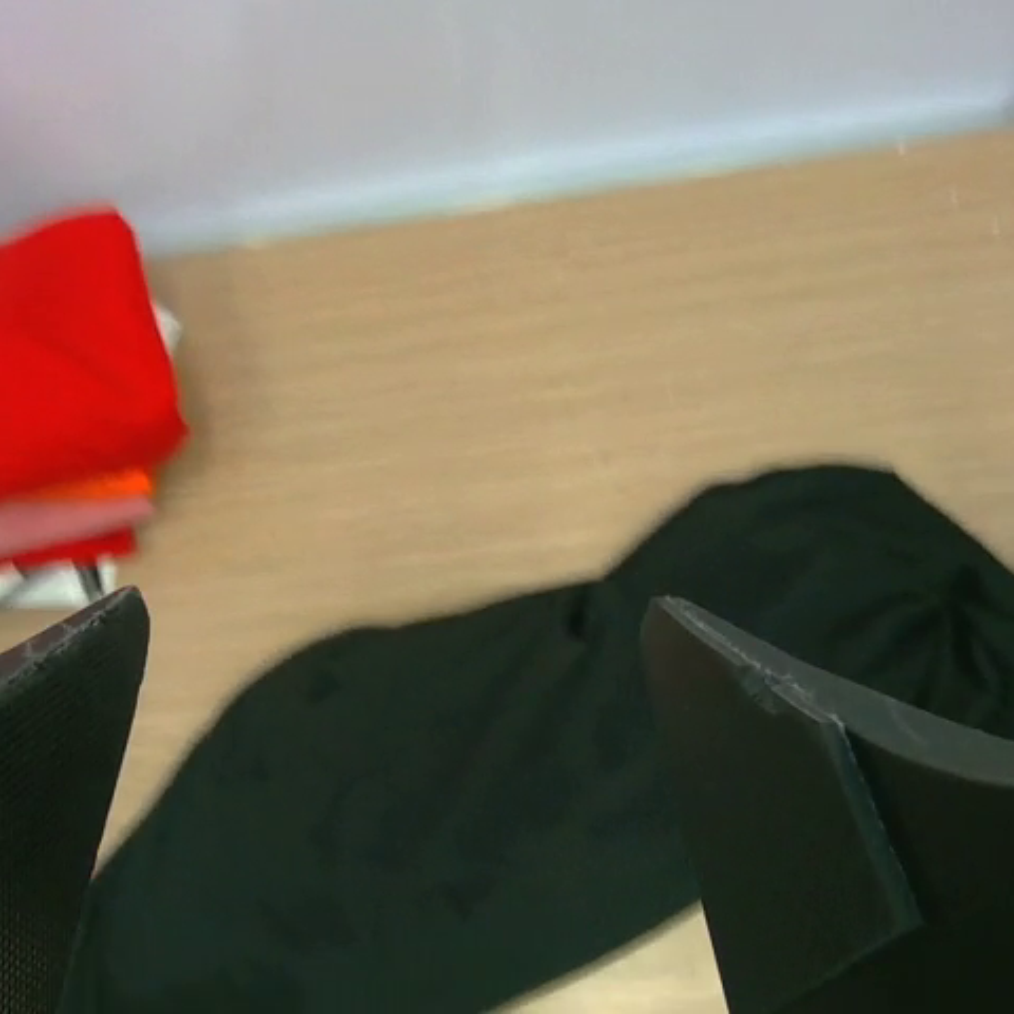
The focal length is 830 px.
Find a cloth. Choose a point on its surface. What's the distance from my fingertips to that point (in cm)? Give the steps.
Where the fingertips would meet: pixel (401, 613), depth: about 14.9 cm
Cloth: pixel (421, 822), depth: about 46.9 cm
Ahead = object depth - fingertip depth = 46.9 - 14.9 = 32.0 cm
Right of the fingertips: about 0.4 cm
Down from the fingertips: about 15.8 cm
Straight-line distance = sqrt(ahead^2 + right^2 + down^2) = sqrt(32.0^2 + 0.4^2 + 15.8^2) = 35.7 cm
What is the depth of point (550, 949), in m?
0.436
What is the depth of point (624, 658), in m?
0.492
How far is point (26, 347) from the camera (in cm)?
47.7
